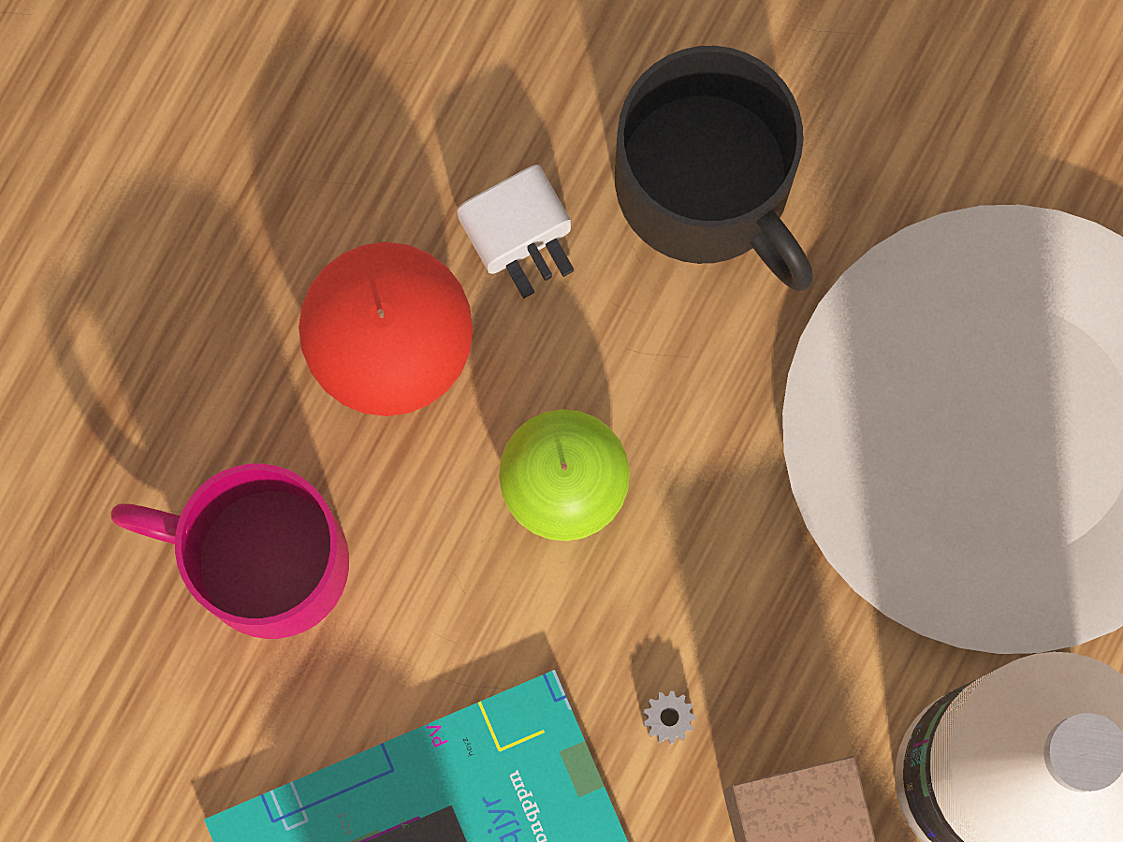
| the bottle seen at (1019, 756) depth (from camera) | 1.3 metres. |
| sensor-to-gear seen at (678, 709) distance | 1.6 metres. |
| the charger seen at (517, 225) distance from pixel (255, 590) | 0.2 metres. |
| the bottle seen at (1019, 756) ↔ the gear seen at (678, 709) distance | 0.3 metres. |
